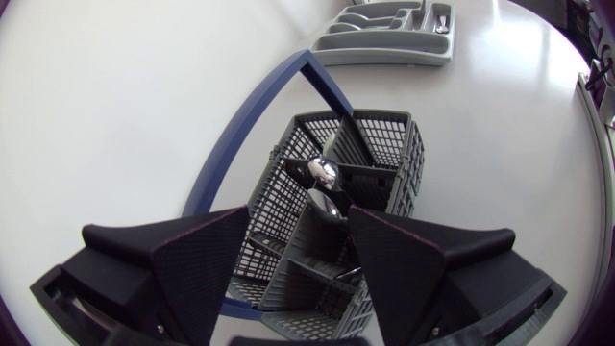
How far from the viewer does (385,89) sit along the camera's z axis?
0.378m

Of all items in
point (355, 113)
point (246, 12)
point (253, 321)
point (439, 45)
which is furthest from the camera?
point (246, 12)

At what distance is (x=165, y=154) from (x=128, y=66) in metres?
0.265

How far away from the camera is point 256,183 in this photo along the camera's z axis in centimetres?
43.1

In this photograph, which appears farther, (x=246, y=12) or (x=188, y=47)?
(x=246, y=12)

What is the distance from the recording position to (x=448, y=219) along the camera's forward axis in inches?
8.20

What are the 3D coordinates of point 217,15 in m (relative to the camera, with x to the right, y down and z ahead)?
(-0.256, -0.447, 0.551)

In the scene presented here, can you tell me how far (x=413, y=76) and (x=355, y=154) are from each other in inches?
10.14

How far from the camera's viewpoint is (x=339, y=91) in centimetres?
18.5

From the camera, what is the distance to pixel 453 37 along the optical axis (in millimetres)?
314

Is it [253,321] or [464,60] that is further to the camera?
[464,60]

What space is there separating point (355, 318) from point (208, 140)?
23.71 inches

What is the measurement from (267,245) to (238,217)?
0.133 meters

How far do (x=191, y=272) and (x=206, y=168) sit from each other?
0.080m

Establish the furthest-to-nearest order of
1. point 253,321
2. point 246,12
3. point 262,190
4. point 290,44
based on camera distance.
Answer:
point 290,44 → point 246,12 → point 253,321 → point 262,190

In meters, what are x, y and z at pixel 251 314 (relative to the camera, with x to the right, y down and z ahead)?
(-0.039, 0.130, 0.142)

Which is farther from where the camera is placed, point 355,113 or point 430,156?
point 430,156

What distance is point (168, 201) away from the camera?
53.5 centimetres

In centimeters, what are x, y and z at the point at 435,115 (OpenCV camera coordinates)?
(21.6, -6.5, 29.0)

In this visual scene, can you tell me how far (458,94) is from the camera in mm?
281

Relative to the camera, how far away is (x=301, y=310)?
19.7 centimetres

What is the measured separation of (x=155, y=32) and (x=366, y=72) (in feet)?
1.834

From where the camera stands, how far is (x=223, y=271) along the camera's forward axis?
0.232 ft
